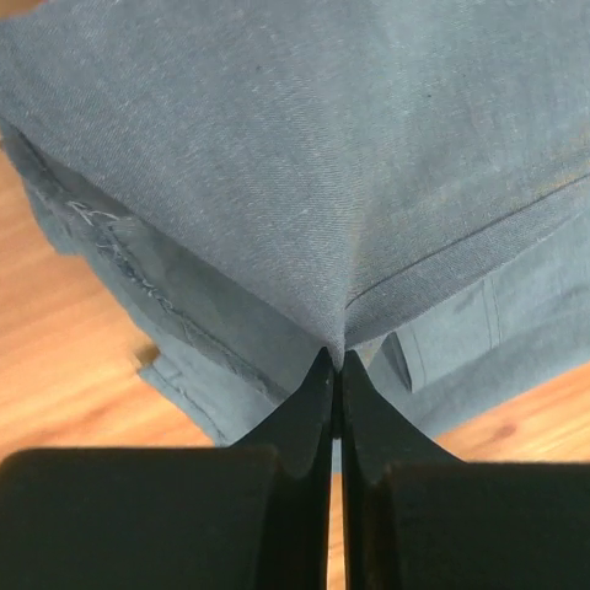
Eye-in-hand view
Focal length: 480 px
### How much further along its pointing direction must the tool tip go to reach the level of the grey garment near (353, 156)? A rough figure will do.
About 0.06m along the axis.

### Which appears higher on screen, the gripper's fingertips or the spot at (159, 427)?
The gripper's fingertips are higher in the camera image.

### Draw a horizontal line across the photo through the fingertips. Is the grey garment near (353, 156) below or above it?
The grey garment near (353, 156) appears above the fingertips in the photo.

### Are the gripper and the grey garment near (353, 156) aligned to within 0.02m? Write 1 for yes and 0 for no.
0

